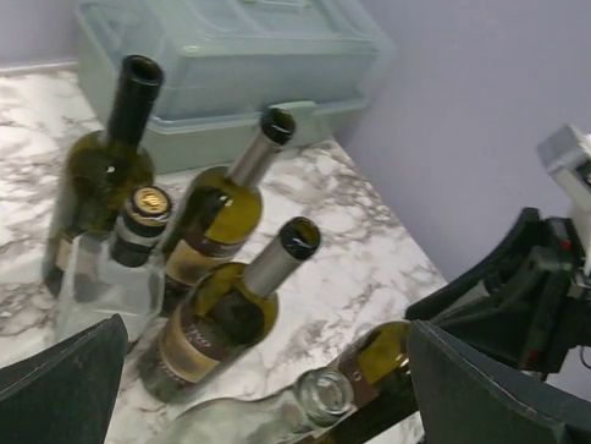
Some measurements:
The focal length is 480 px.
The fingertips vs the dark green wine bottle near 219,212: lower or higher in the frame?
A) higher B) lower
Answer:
B)
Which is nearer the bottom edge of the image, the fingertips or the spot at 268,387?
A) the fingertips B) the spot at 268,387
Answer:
B)
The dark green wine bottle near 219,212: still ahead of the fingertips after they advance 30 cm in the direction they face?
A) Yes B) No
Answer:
B)
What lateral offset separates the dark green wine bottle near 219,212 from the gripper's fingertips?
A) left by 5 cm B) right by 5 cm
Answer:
A)
